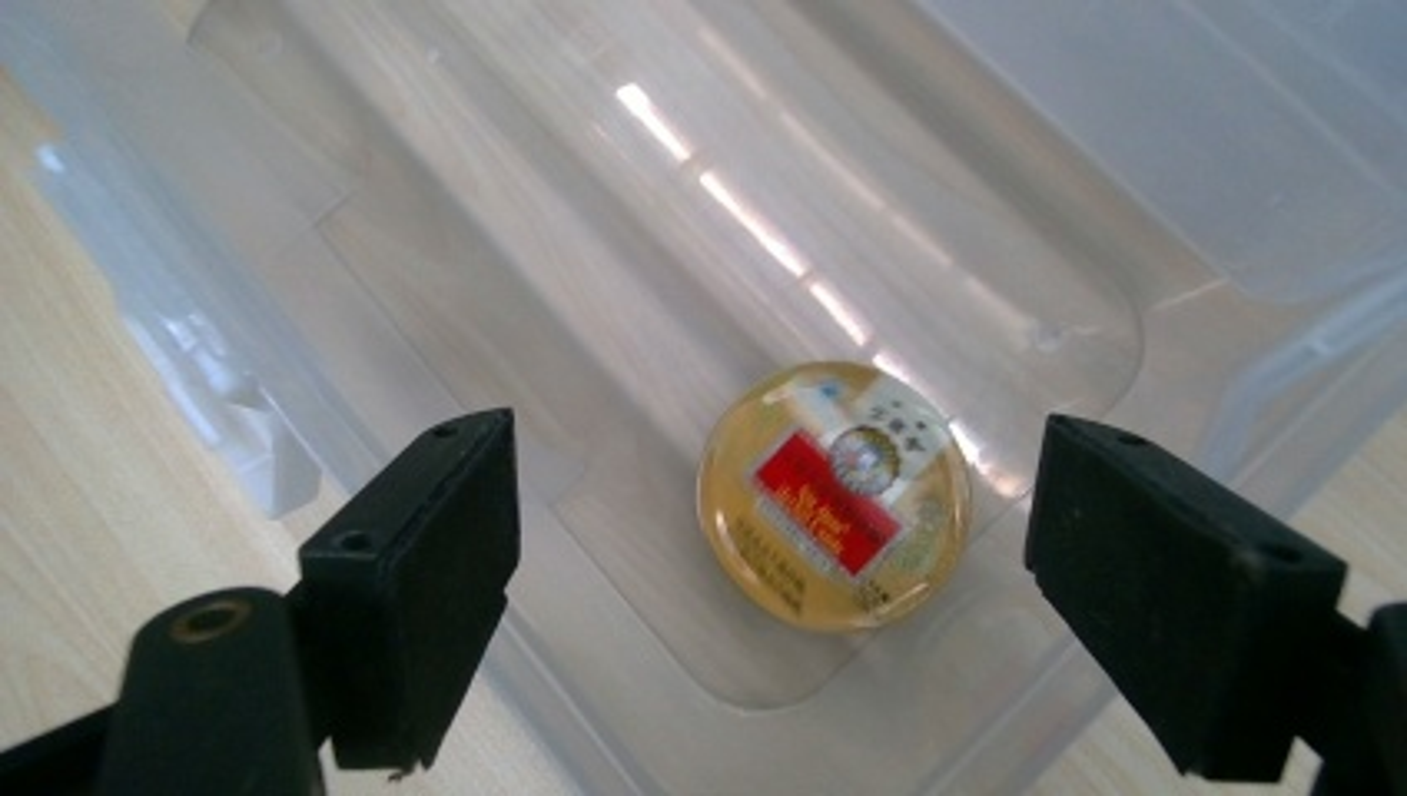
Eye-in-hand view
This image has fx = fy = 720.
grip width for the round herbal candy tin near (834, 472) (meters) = 0.065
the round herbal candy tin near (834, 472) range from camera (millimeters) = 174
